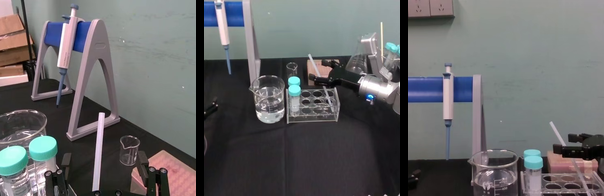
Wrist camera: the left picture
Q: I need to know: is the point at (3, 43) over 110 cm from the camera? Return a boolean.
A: true
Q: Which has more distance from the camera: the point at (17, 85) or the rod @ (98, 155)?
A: the point at (17, 85)
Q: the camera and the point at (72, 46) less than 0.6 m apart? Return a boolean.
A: true
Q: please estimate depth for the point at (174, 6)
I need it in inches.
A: 22 in
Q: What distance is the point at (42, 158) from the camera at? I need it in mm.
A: 189 mm
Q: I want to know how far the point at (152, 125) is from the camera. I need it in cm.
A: 74 cm
